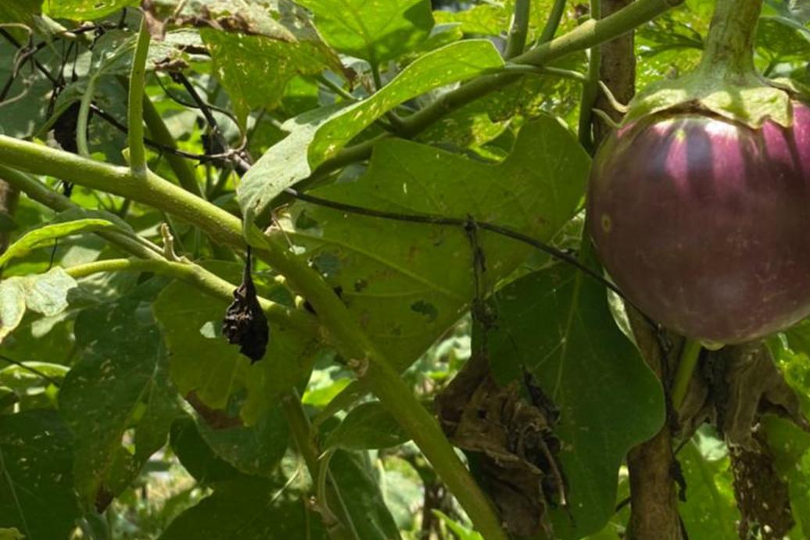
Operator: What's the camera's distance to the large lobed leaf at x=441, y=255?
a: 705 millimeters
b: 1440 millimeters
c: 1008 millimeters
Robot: a
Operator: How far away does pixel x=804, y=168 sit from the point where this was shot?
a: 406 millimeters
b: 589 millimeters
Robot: b
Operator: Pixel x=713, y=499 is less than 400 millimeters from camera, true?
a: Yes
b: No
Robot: b
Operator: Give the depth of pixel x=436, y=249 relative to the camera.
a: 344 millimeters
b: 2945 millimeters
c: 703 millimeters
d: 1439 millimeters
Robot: c
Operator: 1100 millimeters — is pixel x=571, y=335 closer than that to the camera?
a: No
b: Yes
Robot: b
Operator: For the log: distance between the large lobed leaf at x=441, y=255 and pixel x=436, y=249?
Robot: 4 millimeters
